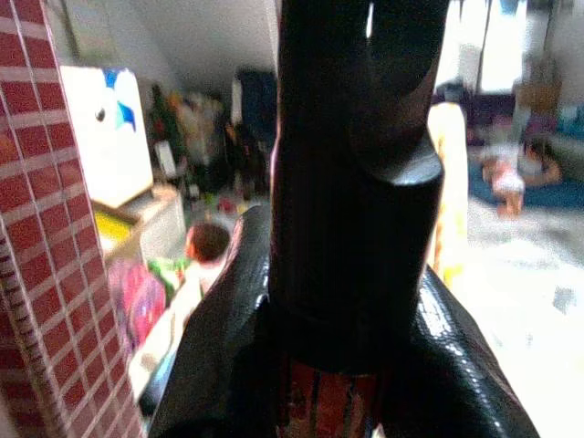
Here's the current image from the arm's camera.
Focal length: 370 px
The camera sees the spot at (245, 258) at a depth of 7.0 centimeters.
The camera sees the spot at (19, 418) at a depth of 49.0 centimeters.
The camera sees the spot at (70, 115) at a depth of 51.6 centimeters.
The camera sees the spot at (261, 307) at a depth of 6.1 centimeters.
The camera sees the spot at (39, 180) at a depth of 46.2 centimeters.
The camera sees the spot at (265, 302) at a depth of 6.2 centimeters.
